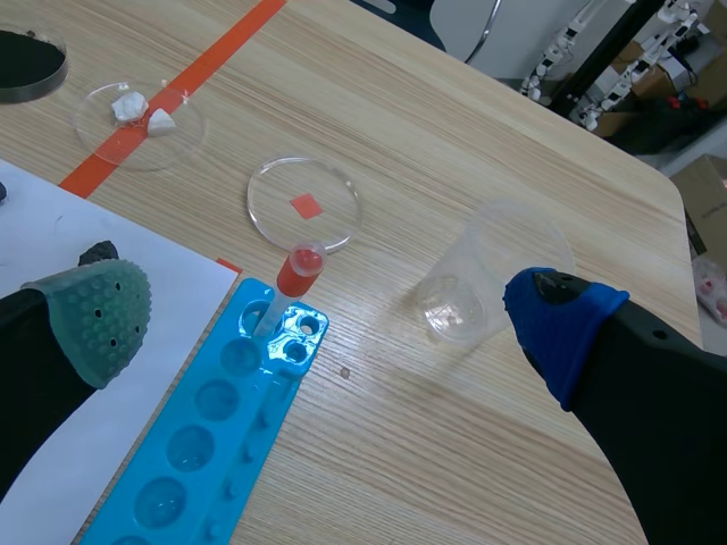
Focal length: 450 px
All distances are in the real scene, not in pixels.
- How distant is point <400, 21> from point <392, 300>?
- 91.7 cm.
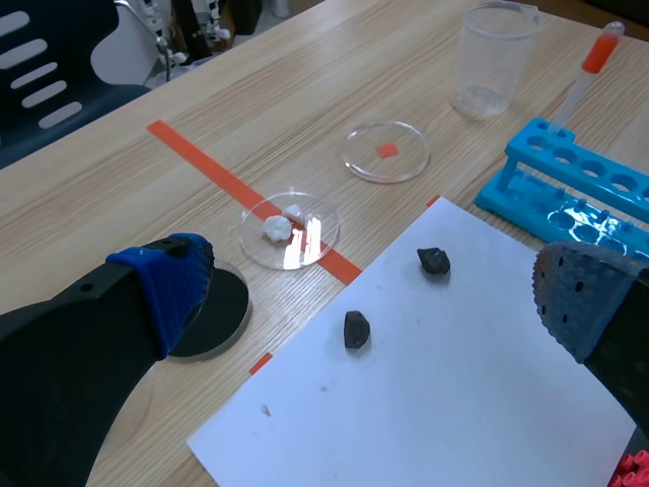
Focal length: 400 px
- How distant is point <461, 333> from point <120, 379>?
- 26.8 cm.
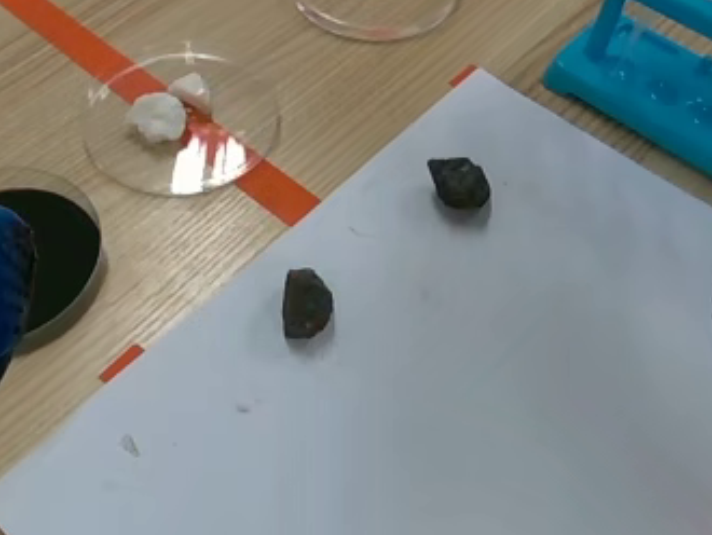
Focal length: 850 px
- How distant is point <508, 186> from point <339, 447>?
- 14.6 cm.
